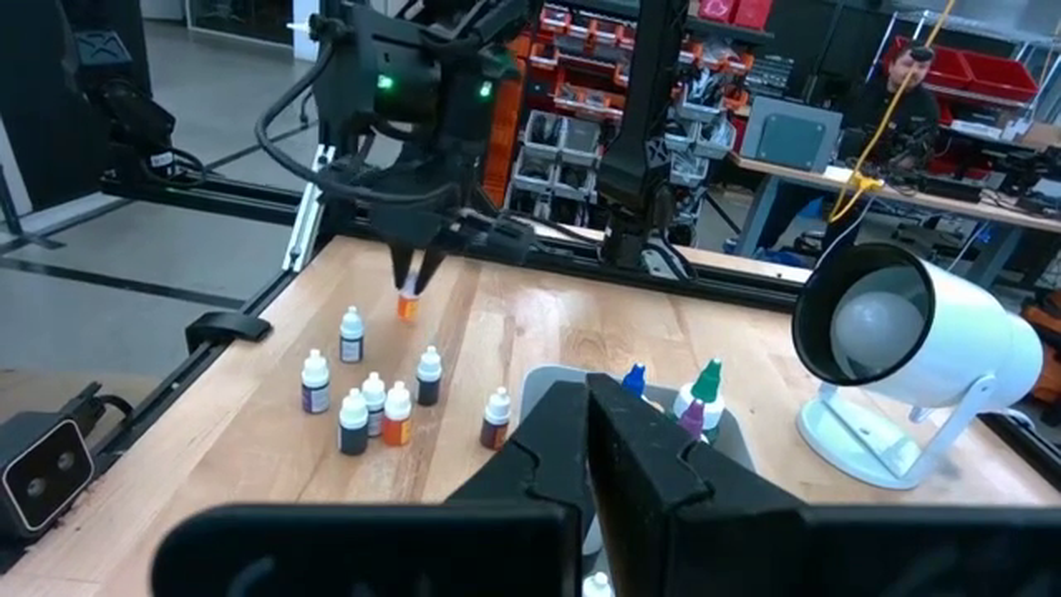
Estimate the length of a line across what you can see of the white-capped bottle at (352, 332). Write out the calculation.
Real span ~ 4.6 cm
Edges: (352, 307), (352, 362)
Span in pixels = 362 - 307 = 55 px
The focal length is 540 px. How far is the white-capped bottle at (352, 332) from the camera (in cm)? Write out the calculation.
Depth = focal length * real span / span in pixels = 540 * 4.6 / 55 = 45.2 cm
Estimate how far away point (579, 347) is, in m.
0.533
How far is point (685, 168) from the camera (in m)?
2.171
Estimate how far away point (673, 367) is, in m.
0.534
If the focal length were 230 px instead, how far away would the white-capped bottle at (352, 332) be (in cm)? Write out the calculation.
Depth = focal length * real span / span in pixels = 230 * 4.6 / 55 = 19.2 cm
